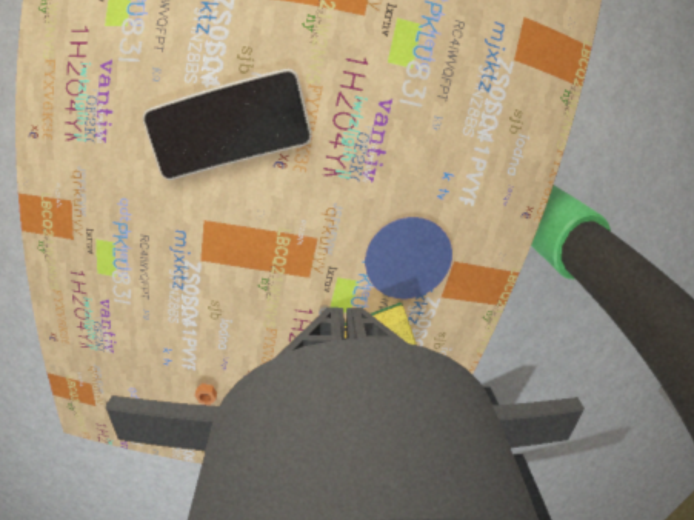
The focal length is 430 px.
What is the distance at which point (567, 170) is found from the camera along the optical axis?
1347 millimetres

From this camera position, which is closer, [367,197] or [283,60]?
[283,60]

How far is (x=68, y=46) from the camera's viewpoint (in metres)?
0.326

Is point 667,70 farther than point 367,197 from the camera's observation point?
Yes

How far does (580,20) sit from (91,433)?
0.880 meters

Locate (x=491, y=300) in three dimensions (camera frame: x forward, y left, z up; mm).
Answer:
(509, -180, -50)

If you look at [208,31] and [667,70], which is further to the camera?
[667,70]

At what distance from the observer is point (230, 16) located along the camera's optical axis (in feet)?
1.112

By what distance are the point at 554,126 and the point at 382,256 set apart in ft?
0.792

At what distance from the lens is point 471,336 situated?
53.1 cm

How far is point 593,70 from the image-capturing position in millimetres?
1189

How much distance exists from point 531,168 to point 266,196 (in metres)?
0.288

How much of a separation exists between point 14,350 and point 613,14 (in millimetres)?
2740

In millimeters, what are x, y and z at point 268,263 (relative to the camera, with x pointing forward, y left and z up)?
(458, 85, -4)

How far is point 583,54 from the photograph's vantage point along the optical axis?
1.247 ft

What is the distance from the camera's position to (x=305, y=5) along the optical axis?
0.342 metres

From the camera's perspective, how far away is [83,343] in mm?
485
